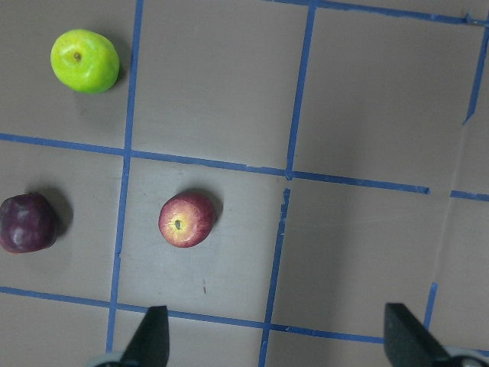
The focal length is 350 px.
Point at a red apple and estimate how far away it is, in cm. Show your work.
Position in the image: (186, 220)
Endpoints: (166, 240), (208, 198)
Size in pixels = sqrt((208 - 166)^2 + (240 - 198)^2) = 59 px
True size: about 8.2 cm
Depth = focal length * true size / size in pixels = 350 * 8.2 / 59 = 48.6 cm
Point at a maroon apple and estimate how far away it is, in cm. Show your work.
Position in the image: (27, 223)
Endpoints: (30, 192), (30, 251)
Size in pixels = 251 - 192 = 59 px
True size: about 8.3 cm
Depth = focal length * true size / size in pixels = 350 * 8.3 / 59 = 49.2 cm
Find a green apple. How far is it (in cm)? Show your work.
Position in the image: (85, 60)
Endpoints: (79, 92), (91, 31)
Size in pixels = sqrt((91 - 79)^2 + (92 - 31)^2) = 62 px
True size: about 7.8 cm
Depth = focal length * true size / size in pixels = 350 * 7.8 / 62 = 44.0 cm
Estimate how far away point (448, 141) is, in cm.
50.3
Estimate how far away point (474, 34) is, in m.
0.483
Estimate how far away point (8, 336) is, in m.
0.565
